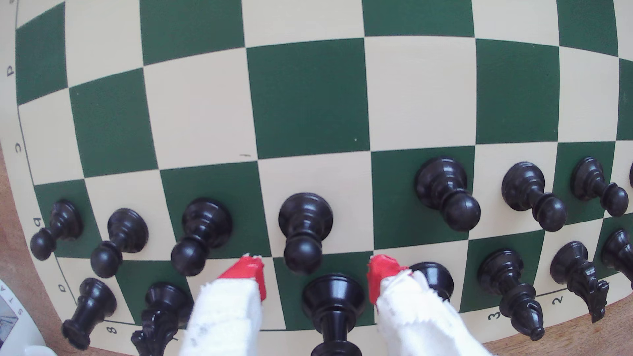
Measured from the camera, the spot at pixel (104, 302) is 149 millimeters away.
The depth of the spot at pixel (606, 320) exceeds that of the spot at pixel (34, 146) by 50 millimeters.
Relative to the camera, the spot at pixel (293, 252) sits at a depth of 116 millimeters.
The direct distance between the spot at pixel (104, 302) and the spot at pixel (293, 252) works out to 103 millimeters.
In camera coordinates, the spot at pixel (56, 50) has a depth of 113 millimeters.
The distance from the camera to the spot at pixel (144, 216) is 141 millimeters.
The depth of the spot at pixel (452, 167) is 132 millimeters.
